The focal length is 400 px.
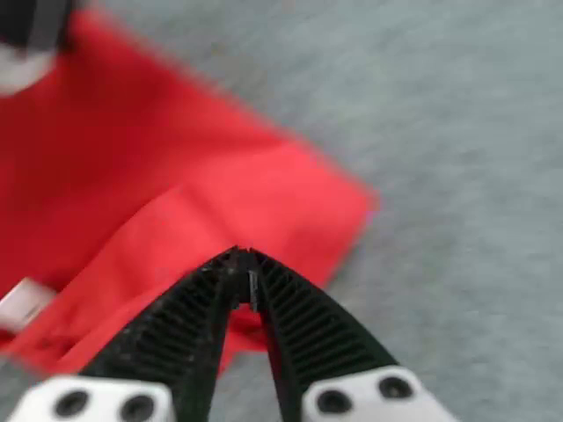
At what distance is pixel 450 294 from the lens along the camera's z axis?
0.242 m

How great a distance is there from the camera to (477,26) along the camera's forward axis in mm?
247

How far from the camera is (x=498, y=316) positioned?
9.89 inches

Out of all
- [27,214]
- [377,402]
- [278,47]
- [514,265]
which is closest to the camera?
[377,402]

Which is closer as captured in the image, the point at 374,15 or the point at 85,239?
the point at 85,239

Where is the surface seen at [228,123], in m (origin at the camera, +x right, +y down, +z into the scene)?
(-0.025, -0.042, 0.203)

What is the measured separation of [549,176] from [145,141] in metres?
0.251

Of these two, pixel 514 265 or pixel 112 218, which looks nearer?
pixel 112 218

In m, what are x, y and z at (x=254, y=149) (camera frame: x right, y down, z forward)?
(-0.011, -0.029, 0.208)

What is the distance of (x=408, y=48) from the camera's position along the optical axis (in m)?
0.234

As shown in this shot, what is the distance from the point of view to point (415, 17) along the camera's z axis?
23.6 centimetres

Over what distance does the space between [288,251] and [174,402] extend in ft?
0.456

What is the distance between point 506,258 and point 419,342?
0.078 m

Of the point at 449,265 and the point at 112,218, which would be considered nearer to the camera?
the point at 112,218

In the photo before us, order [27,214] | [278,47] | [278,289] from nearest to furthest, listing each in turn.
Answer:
[278,289] → [27,214] → [278,47]

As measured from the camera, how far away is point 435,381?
240mm

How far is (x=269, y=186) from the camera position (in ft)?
0.689

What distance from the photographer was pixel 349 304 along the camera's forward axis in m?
0.224

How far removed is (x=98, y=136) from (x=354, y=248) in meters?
0.144

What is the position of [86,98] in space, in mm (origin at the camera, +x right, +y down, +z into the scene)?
(-87, -49, 184)

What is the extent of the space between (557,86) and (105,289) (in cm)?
30.1

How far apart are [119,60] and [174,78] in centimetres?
2.6

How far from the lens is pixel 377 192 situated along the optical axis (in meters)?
0.228
